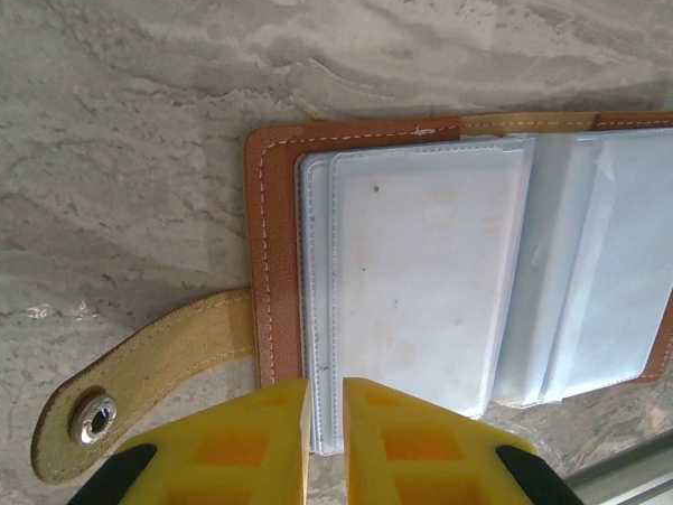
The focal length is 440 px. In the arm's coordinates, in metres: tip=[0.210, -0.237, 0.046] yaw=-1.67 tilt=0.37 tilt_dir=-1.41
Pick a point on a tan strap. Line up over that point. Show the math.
Tan strap: pixel (206, 334)
Spot straight below the gripper: (288, 331)
Error right in the picture ~ -0.021 m
Error up in the picture ~ 0.003 m
Picture right, in the arm's axes = (cos(yaw), sin(yaw)) = (cos(-1.67), sin(-1.67)) = (-0.099, -0.995)
Picture up, in the arm's axes = (-sin(yaw), cos(yaw)) = (0.995, -0.099)
Move = error right * picture right + error up * picture up = -0.021 * (-0.099, -0.995) + 0.003 * (0.995, -0.099) = (0.005, 0.021) m
Target = tip + move = (0.210, -0.237) + (0.005, 0.021) = (0.215, -0.216) m
Distance to move = sqrt(0.005**2 + 0.021**2) = 0.022 m
Lined up to begin with (within 0.02 m)? 0.022 >= 0.02, so no
